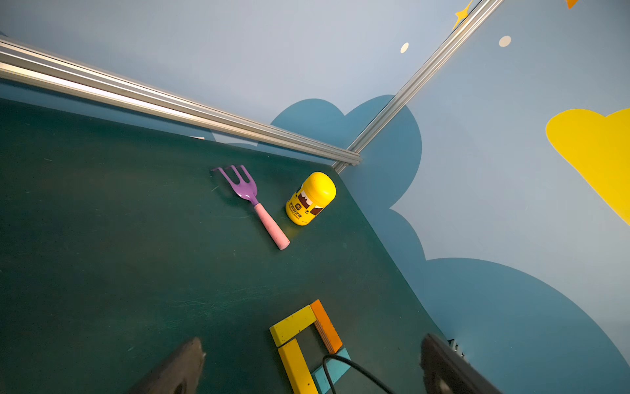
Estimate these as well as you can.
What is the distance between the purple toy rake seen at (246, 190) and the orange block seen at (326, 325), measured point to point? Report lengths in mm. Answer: around 281 millimetres
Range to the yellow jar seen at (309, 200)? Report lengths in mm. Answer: around 463 millimetres
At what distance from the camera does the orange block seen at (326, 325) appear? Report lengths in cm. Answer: around 39.5 centimetres
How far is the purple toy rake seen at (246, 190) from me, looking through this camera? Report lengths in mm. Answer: around 439 millimetres
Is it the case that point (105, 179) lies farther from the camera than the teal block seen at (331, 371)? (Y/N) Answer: N
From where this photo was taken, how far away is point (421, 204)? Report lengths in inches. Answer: around 27.8 inches
